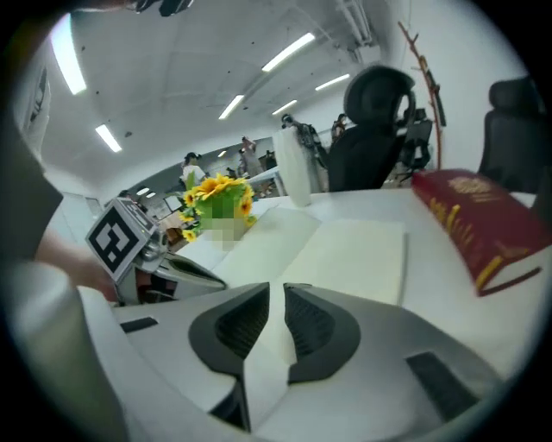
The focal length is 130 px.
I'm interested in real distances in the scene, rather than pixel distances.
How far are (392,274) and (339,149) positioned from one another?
0.281m

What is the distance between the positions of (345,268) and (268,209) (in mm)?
342

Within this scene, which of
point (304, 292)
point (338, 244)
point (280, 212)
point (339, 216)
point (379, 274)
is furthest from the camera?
point (280, 212)

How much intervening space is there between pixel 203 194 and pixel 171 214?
12.031 feet

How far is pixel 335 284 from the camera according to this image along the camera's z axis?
0.141 metres

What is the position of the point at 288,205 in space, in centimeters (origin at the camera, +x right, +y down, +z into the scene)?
(3.6, -4.0, 41.8)

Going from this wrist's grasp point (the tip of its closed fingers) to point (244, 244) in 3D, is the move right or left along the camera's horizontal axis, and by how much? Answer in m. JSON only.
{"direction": "left", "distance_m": 0.073}

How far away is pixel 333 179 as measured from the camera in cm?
34.5

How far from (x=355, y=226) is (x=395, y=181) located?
2.730 m

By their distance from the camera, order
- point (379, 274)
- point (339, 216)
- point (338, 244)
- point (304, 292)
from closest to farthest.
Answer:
point (304, 292) → point (379, 274) → point (338, 244) → point (339, 216)

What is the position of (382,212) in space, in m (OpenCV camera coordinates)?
(0.208, -0.011, 0.217)

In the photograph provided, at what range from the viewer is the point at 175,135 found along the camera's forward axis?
3184 millimetres

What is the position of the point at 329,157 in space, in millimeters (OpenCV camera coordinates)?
(130, -151, 294)

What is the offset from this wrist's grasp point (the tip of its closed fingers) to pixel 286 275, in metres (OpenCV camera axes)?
(0.021, 0.032, 0.077)

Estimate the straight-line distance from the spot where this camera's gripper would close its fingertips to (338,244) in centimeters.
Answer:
13.9

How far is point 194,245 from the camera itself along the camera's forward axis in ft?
1.347

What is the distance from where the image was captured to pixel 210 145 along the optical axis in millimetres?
4081

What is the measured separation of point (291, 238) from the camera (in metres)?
0.261

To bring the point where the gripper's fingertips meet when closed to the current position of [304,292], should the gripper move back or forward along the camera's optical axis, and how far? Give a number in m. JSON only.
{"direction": "back", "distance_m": 0.023}

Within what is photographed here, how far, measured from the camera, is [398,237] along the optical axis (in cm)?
15.3

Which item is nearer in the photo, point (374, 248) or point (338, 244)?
point (374, 248)

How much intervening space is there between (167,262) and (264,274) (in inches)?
5.68

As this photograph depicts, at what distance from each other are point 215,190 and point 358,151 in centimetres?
37.5

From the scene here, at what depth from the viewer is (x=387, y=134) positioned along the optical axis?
0.889 feet

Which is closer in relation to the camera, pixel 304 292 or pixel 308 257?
pixel 304 292

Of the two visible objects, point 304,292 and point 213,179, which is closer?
point 304,292

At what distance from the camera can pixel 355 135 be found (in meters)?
0.261
